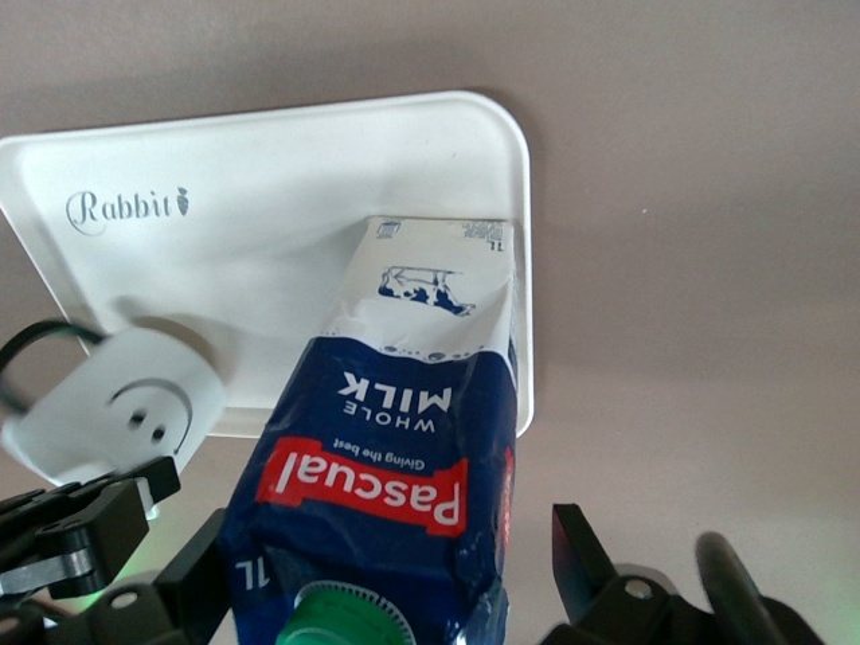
Prompt: how do i move the hand so it points straight at the carton at pixel <405, 405>, left/right and up/down
Measure in centimetres. Return JSON. Use signs: + is right and down.
Response: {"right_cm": 0.2, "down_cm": -3.5}

Prompt: Side of the cup at pixel <136, 405> with respect to the end effector: left or right? Return JSON.
Response: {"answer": "left"}

Prompt: How far is the cup at pixel <136, 405> from me, looking through this camera in centimetres? Return JSON.
Response: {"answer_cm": 30.4}

